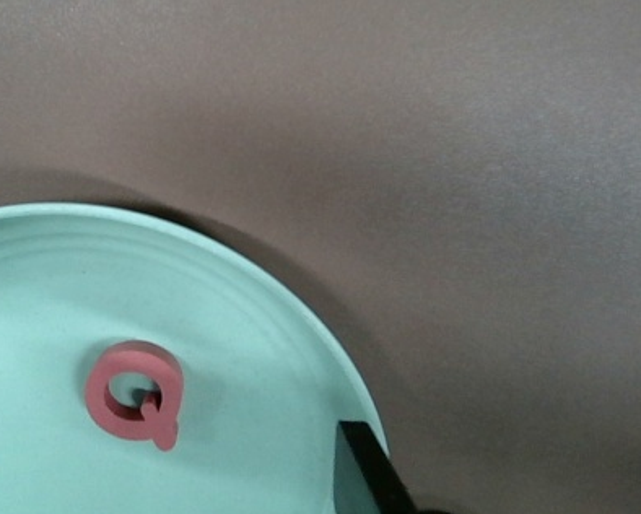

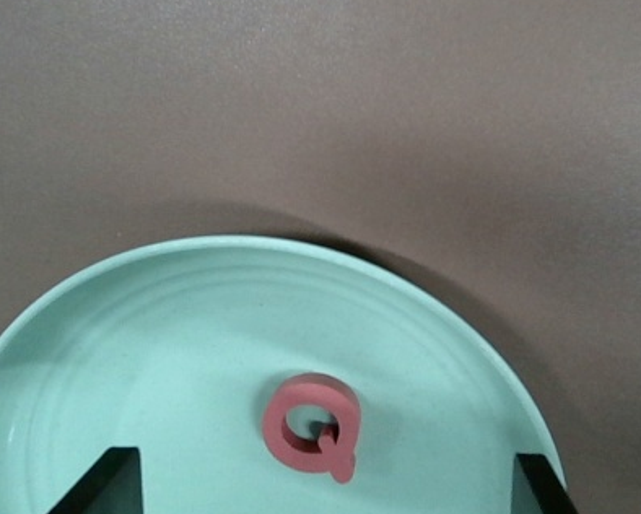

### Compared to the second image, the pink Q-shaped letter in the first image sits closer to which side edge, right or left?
Left.

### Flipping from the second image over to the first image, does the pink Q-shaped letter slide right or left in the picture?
Left.

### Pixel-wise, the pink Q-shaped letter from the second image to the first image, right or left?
Left.

